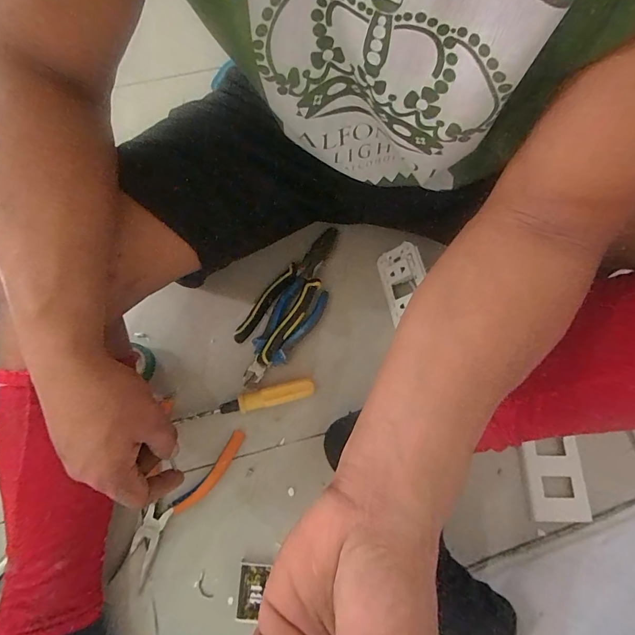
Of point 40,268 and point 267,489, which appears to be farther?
point 267,489

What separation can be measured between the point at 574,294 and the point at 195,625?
489 mm

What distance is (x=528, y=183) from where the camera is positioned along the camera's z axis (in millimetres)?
263

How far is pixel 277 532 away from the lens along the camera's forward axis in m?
0.451

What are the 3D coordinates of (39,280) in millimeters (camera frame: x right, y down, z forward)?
(-198, -27, 252)

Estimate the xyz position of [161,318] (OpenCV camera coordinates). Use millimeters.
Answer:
(-212, 0, 498)

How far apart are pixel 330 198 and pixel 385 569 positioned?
0.413 metres

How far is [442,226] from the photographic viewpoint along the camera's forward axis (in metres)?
0.485

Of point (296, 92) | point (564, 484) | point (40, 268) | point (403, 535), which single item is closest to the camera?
point (403, 535)

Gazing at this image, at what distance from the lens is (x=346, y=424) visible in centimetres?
46.4

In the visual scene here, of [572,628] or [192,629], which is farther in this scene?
[192,629]

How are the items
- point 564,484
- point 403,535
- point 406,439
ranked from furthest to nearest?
point 564,484
point 406,439
point 403,535

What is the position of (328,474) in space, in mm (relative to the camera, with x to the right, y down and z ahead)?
(11, 186, 467)

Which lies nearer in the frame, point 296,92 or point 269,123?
point 296,92

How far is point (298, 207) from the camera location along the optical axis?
0.487 meters

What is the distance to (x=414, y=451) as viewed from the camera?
0.220m

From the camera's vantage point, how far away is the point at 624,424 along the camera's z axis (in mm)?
331

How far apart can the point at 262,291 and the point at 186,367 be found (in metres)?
0.142

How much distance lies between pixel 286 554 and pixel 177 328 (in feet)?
1.154

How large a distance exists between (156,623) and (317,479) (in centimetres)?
22.9

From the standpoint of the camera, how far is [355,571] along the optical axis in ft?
0.607

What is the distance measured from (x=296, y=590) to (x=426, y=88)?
307 millimetres

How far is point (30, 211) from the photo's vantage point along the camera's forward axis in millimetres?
244
